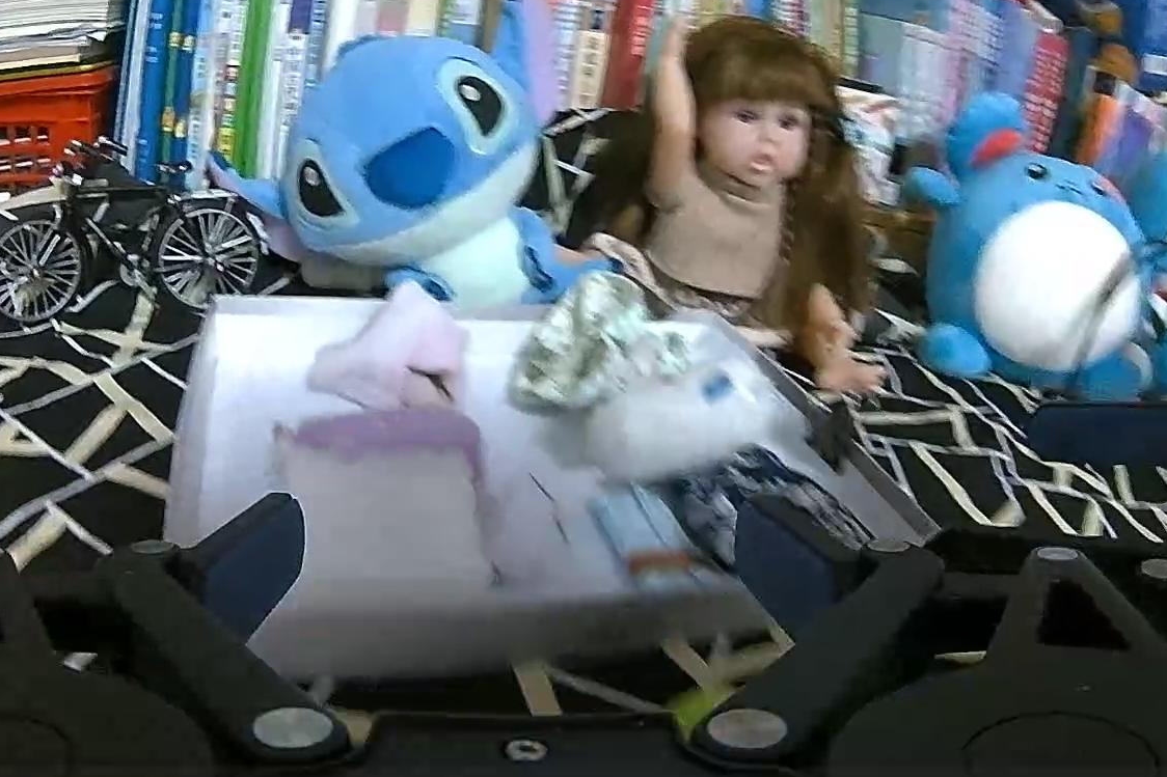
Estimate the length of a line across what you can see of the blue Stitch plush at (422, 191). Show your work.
Physical size ≈ 16.5 cm
Edges: (356, 39), (471, 305)
Apparent size = √((471 − 356)² + (305 − 39)²) = 290 px
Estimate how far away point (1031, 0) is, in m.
0.642
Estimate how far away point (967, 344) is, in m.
0.528
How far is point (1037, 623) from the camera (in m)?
0.065
